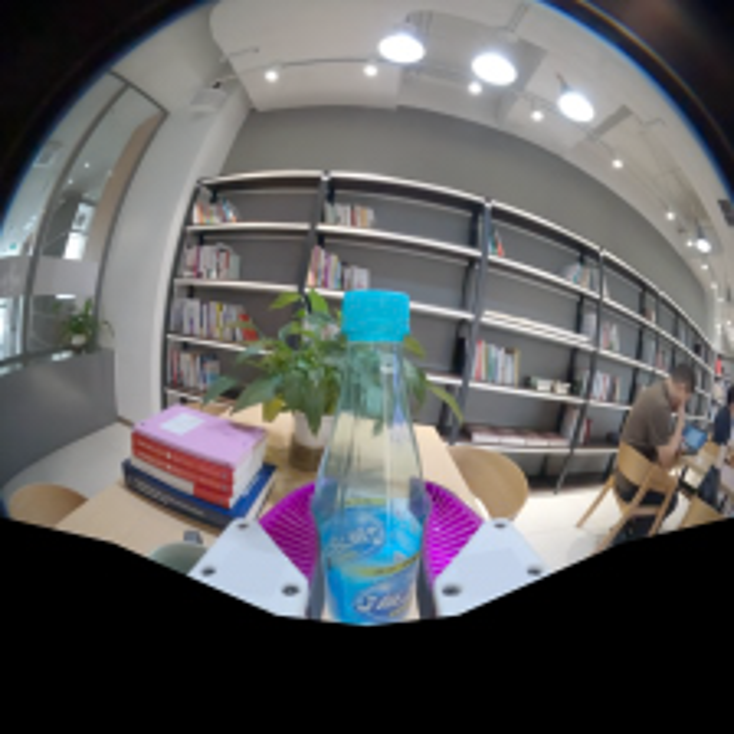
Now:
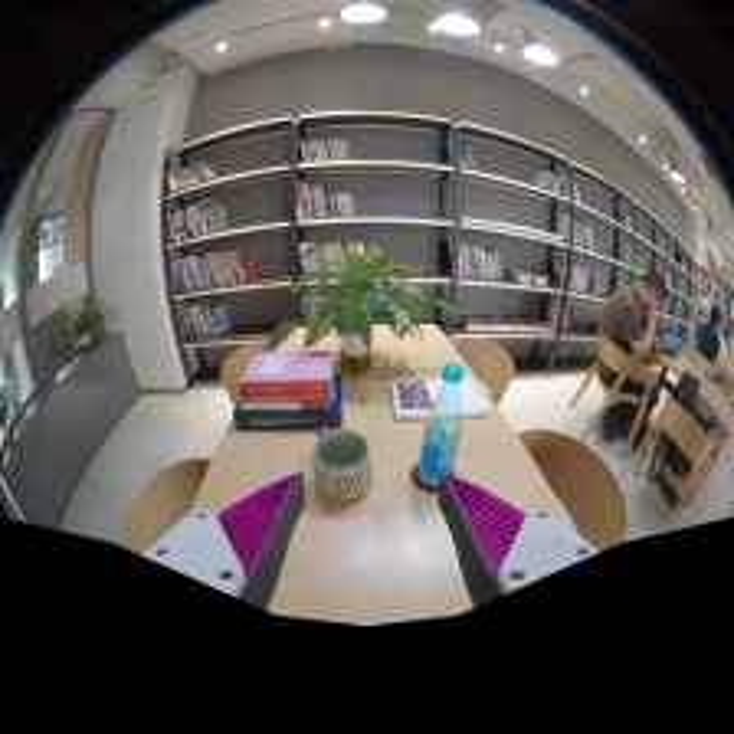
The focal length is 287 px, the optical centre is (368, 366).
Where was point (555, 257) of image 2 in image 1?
[578, 361]
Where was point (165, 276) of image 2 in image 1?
[165, 310]
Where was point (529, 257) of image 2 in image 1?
[550, 362]
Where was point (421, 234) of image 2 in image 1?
[436, 326]
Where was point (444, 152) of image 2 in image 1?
[473, 237]
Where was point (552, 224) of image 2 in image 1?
[577, 324]
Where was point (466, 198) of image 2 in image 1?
[491, 291]
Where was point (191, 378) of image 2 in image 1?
hidden
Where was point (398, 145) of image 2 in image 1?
[426, 225]
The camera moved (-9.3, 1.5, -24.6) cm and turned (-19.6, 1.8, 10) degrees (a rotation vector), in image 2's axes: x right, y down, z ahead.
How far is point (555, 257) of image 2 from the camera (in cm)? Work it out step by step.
In image 1: (578, 361)
Lens distortion: too large to triangulate
Estimated depth: about 207.2 cm
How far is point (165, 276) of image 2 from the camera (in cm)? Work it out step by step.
In image 1: (165, 310)
Lens distortion: too large to triangulate
Estimated depth: about 173.1 cm
